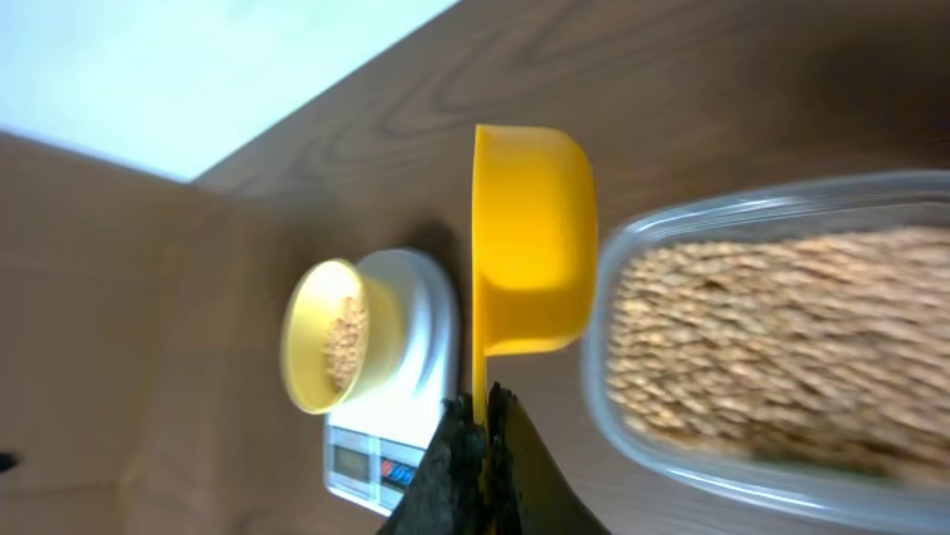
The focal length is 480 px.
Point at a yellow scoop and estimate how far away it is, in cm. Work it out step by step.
Position in the image: (532, 180)
Edge pixels: (472, 274), (594, 274)
Apparent size = 594 - 472 = 122 px
Actual size ≈ 2.6 cm
Distance = focal length × actual size / apparent size = 480 × 2.6 / 122 = 10.2 cm
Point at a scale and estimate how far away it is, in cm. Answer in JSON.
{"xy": [380, 425], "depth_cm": 40.7}
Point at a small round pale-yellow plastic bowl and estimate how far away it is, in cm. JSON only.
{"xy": [331, 283], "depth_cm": 41.1}
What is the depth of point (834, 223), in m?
0.19
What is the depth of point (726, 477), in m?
0.18
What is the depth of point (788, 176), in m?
0.25
